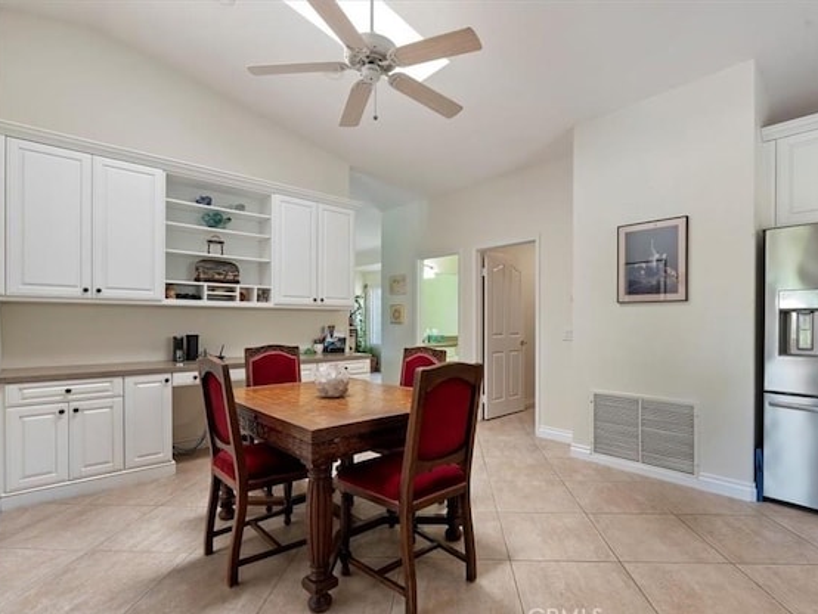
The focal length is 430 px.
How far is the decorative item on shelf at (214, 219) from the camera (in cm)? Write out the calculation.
Edge pixels: (200, 217), (231, 220)
Physical span ~ 29.4 cm
Apparent span = sqrt((231 - 200)**2 + (220 - 217)**2) = 31 px
Distance = focal length * physical span / apparent span = 430 * 29.4 / 31 = 407.8 cm
